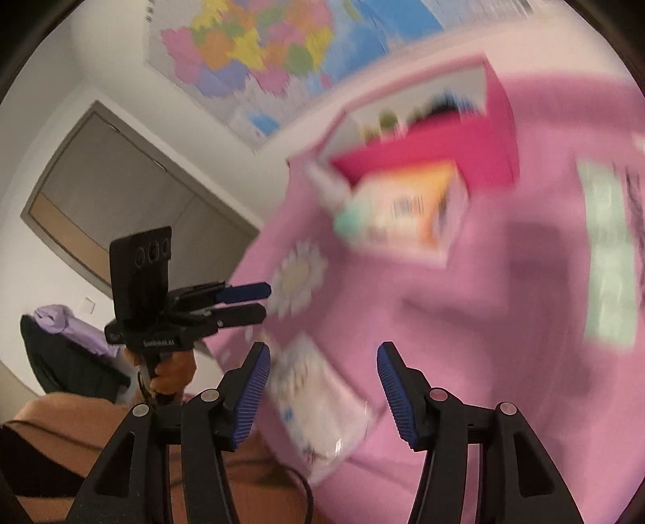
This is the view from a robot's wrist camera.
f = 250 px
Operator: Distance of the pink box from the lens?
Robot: 13.8 cm.
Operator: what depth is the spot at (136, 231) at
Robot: 114.2 cm.
